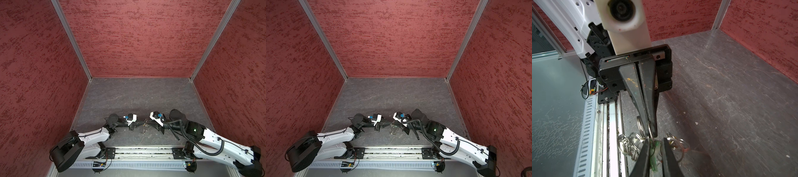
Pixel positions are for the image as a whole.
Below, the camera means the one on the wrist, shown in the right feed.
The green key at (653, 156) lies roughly 0.013 metres from the fingertips.
